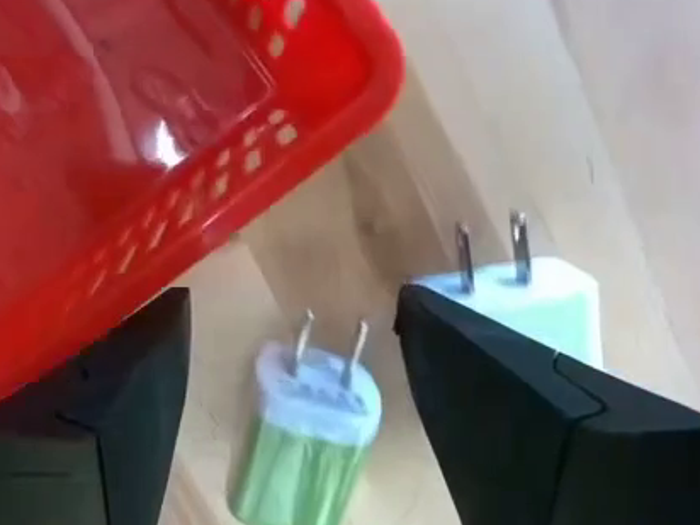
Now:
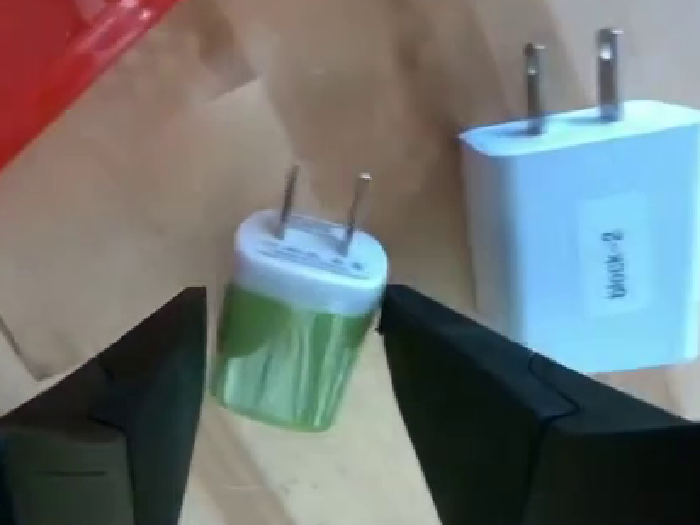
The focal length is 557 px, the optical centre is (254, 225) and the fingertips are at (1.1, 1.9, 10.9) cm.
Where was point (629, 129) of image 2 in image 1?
[539, 293]
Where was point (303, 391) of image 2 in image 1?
[308, 506]
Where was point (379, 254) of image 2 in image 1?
[374, 390]
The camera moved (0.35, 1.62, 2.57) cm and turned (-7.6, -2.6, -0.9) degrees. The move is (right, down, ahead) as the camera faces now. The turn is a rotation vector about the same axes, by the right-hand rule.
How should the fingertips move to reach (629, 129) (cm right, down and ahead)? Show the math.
Match in image 1: (539, 293)
Lens distortion: small
With the camera's turn undone = (539, 293) rotated by (7.6, 2.6, 0.9) degrees = (569, 224)
Disparity in y = 224 - 129 = 95 px
Pixels from centre = 224 - 225 = -1 px
Depth = (focal length * move down - pixels from centre * move ahead) / disparity = (557 * 1.62 - (-1) * 2.57) / 95 = (902.34 - (-2.57)) / 95 = 904.91 / 95 = 9.5 cm
Right of the camera = (x - centre x) * depth / focal length = (629 - 254) * 9.5 / 557 = 6.4 cm
Down from the camera = (y - centre y) * depth / focal length = (129 - 225) * 9.5 / 557 = -1.6 cm
From the fingertips = (right, down, depth) - fingertips = (6.4, -1.6, 9.5) - (1.1, 1.9, 10.9) = (5.3, -3.5, -1.4) cm
Would closing now pinch that exact spot? no
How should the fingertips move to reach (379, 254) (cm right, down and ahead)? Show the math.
Match in image 1: (374, 390)
Lens distortion: small
With the camera's turn undone = (374, 390) rotated by (7.6, 2.6, 0.9) degrees = (395, 316)
Disparity in y = 316 - 254 = 62 px
Pixels from centre = 316 - 225 = 91 px
Depth = (focal length * move down - pixels from centre * move ahead) / disparity = (557 * 1.62 - 91 * 2.57) / 62 = (902.34 - 233.87) / 62 = 668.47 / 62 = 10.8 cm
Right of the camera = (x - centre x) * depth / focal length = (379 - 254) * 10.8 / 557 = 2.4 cm
Down from the camera = (y - centre y) * depth / focal length = (254 - 225) * 10.8 / 557 = 0.6 cm
From the fingertips = (right, down, depth) - fingertips = (2.4, 0.6, 10.8) - (1.1, 1.9, 10.9) = (1.3, -1.3, -0.1) cm
Would closing now pinch that exact spot? maybe
